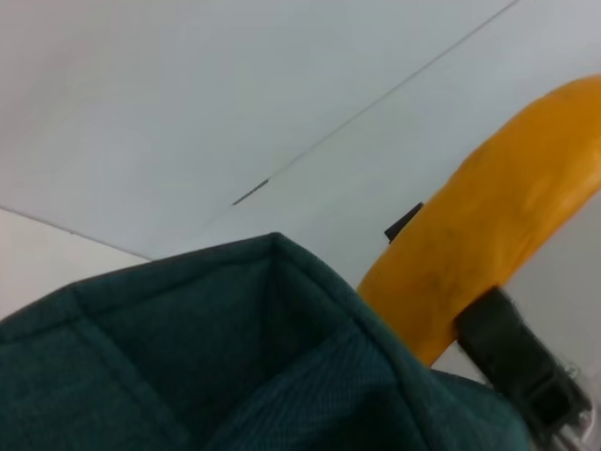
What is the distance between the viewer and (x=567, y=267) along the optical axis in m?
1.52

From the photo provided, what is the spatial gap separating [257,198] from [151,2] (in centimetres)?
31.6

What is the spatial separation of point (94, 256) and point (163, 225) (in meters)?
0.08

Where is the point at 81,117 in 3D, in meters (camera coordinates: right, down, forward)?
(-0.149, -0.074, 0.482)

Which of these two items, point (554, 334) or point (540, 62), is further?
point (554, 334)

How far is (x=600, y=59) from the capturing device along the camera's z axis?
33.42 inches

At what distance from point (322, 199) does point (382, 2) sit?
303mm

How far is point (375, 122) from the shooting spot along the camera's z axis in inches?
27.44

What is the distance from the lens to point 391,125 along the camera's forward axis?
2.369ft

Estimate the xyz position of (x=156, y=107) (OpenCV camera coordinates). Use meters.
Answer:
(-0.104, -0.086, 0.510)

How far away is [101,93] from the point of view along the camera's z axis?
1.541 ft

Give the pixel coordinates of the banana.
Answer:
(518, 208)

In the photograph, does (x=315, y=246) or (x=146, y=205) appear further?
(x=315, y=246)

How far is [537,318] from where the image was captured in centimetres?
153.1

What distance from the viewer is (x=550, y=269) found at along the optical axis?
152.8 centimetres

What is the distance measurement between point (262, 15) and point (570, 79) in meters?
0.51

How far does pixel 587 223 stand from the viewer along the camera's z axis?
1.51 m

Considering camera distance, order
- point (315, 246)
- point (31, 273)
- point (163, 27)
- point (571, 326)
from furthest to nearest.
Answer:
point (571, 326) → point (315, 246) → point (31, 273) → point (163, 27)
